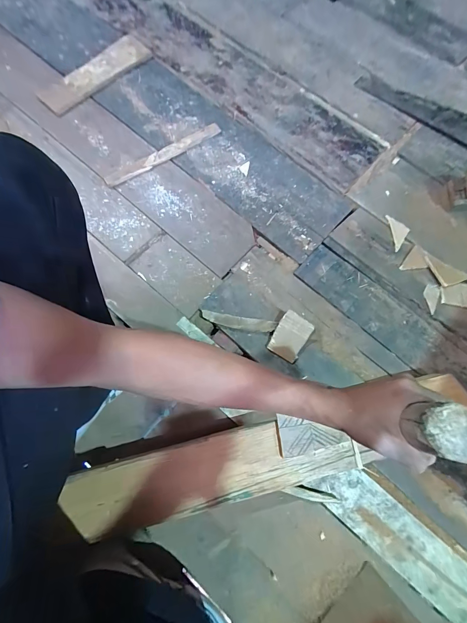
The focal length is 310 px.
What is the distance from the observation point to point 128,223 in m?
0.652

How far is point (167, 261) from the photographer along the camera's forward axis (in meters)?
0.637

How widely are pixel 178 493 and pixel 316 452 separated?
22.0 cm

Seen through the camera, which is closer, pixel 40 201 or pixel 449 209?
pixel 40 201

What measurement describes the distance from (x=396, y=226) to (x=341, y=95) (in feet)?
1.308

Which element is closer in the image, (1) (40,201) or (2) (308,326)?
(1) (40,201)

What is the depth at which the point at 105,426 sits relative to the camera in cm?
54.9

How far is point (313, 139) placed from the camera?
0.723 meters

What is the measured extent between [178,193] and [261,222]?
194 mm

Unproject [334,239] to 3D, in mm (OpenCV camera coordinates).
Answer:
(219, -156, 659)

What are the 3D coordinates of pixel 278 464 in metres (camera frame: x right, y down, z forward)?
(0.071, 0.240, 0.476)

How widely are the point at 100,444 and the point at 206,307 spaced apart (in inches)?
12.34

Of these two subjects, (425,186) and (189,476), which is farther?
(425,186)

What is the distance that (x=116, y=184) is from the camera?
26.50 inches

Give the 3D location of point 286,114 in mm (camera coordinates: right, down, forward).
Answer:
(130, -481, 747)

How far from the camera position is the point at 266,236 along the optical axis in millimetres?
665

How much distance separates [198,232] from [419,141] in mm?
574

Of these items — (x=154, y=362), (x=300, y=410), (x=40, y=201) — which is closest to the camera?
(x=40, y=201)

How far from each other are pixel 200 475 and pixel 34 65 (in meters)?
1.022

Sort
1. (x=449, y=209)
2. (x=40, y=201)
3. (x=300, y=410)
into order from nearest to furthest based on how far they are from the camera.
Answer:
1. (x=40, y=201)
2. (x=300, y=410)
3. (x=449, y=209)

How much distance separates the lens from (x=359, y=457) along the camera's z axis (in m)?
0.485

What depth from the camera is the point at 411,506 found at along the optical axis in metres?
0.523

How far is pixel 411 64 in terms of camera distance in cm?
80.2
